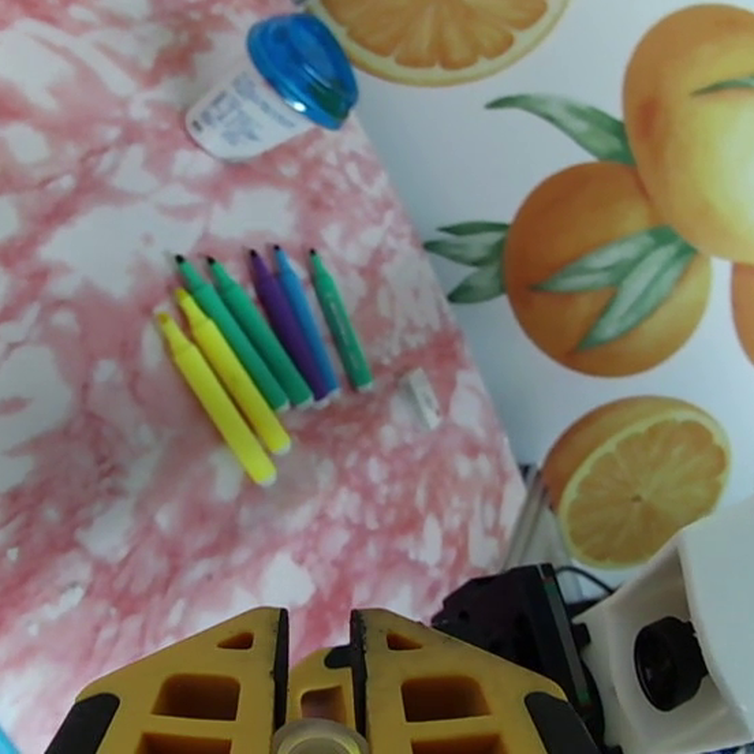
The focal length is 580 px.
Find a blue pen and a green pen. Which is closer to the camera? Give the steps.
Blue pen: pixel (290, 282), depth ≈ 42.9 cm
Green pen: pixel (202, 291), depth ≈ 35.6 cm
Depths: 35.6 < 42.9
Answer: green pen
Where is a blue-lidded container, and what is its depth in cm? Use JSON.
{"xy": [292, 84], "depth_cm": 34.8}
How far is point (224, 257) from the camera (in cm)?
40.0
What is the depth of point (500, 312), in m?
0.71
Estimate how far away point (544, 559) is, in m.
0.69
